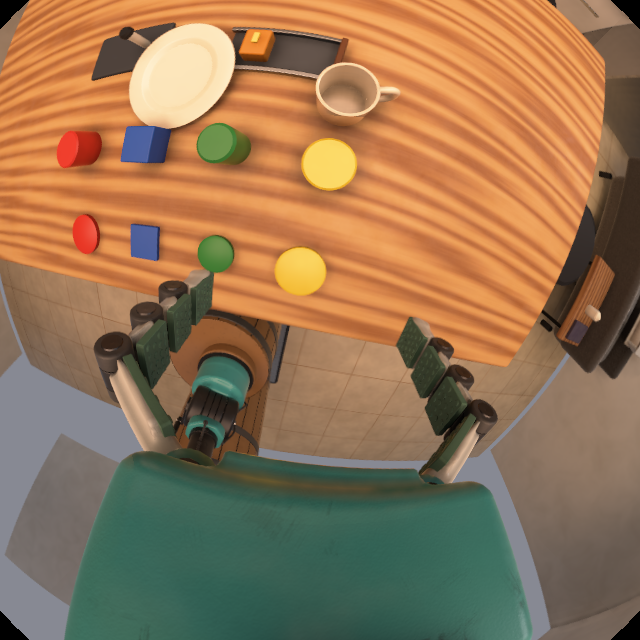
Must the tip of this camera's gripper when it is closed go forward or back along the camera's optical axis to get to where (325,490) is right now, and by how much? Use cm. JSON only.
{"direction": "back", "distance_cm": 10.9}

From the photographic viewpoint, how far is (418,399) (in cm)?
201.1

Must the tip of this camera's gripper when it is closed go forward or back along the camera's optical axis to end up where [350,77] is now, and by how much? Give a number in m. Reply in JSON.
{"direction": "forward", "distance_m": 0.096}

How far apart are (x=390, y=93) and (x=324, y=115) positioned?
0.319 ft

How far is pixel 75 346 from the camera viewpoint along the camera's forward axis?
1696mm

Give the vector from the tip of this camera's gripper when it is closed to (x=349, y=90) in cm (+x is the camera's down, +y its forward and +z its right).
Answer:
(-33.5, 13.0, 4.9)

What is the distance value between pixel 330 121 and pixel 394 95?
3.96 inches

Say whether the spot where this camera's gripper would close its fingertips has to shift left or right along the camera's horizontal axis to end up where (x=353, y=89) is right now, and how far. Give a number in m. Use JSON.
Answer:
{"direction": "right", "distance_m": 0.055}

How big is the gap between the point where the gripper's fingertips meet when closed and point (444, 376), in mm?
81

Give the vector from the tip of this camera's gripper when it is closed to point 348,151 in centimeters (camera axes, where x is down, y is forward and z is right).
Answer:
(-22.1, 14.9, 4.3)

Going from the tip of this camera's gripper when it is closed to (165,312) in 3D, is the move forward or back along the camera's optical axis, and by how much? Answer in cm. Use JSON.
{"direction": "back", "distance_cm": 5.3}

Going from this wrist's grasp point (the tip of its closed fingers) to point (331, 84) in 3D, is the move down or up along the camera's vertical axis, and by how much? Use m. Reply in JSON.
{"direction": "up", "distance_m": 0.336}

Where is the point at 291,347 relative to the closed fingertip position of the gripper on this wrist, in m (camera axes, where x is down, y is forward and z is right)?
(0.186, 1.550, -0.182)

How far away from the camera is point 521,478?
2.018 metres

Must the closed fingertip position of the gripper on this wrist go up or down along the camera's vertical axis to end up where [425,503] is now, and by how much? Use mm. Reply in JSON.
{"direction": "down", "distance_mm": 41}

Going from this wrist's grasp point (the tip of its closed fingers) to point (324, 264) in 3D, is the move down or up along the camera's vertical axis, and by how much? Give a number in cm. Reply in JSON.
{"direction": "up", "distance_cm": 8.6}

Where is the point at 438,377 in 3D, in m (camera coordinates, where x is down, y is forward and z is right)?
(0.028, 0.115, 0.057)

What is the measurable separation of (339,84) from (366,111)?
0.103 metres

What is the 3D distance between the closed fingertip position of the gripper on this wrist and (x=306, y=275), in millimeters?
288

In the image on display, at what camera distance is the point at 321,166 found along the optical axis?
0.310 meters
